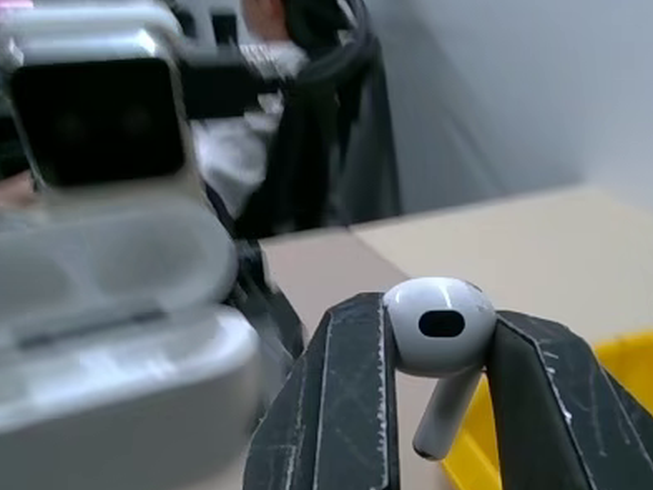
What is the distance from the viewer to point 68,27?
0.17 m

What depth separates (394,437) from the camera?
0.06m

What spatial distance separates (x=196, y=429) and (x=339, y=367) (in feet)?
0.19

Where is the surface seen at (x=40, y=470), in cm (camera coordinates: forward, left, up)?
(10.9, 4.7, -3.7)

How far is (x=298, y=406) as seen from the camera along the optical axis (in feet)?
0.22

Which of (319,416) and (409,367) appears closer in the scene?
(319,416)

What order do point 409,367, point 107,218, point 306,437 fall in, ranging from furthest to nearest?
point 107,218 > point 409,367 > point 306,437

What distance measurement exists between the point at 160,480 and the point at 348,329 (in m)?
0.06

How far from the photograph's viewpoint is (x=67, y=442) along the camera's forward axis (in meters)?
0.11

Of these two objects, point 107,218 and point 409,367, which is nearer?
point 409,367

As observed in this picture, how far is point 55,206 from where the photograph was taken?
0.577 feet

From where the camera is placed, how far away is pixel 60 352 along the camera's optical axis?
0.12m

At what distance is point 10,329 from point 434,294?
0.07 metres

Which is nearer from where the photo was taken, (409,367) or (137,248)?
(409,367)

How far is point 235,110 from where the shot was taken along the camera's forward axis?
0.684 ft

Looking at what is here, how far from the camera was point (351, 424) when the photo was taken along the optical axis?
0.209 feet

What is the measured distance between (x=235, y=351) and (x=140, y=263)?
2.4cm

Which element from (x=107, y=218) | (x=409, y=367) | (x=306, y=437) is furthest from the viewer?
(x=107, y=218)

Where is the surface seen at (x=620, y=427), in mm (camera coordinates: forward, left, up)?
(62, -30, -18)

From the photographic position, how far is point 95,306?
0.401 ft

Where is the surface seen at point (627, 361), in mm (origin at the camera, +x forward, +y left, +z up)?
(414, -200, -77)
